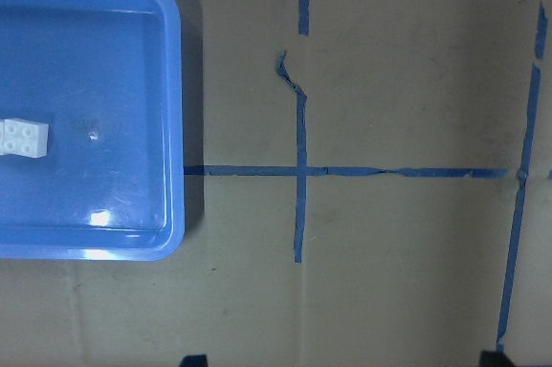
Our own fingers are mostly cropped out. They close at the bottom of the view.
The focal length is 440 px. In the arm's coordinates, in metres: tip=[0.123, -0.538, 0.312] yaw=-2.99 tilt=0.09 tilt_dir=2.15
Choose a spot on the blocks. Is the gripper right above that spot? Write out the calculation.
Blocks: at (24, 138)
Where the gripper would land: (309, 206)
Error right in the image ≈ -0.273 m
Error up in the image ≈ 0.078 m
Image right, in the arm's axes = (cos(yaw), sin(yaw)) = (cos(-2.99), sin(-2.99)) = (-0.989, -0.151)
Image up, in the arm's axes = (-sin(yaw), cos(yaw)) = (0.151, -0.989)
Move = error right × image right + error up × image up = -0.273 × (-0.989, -0.151) + 0.078 × (0.151, -0.989) = (0.282, -0.036) m
Goal = tip + move = (0.123, -0.538) + (0.282, -0.036) = (0.405, -0.574) m
Distance to move = √(0.282² + (-0.036)²) = 0.284 m
Lined up (within 0.02 m)? 0.284 ≥ 0.02, so no
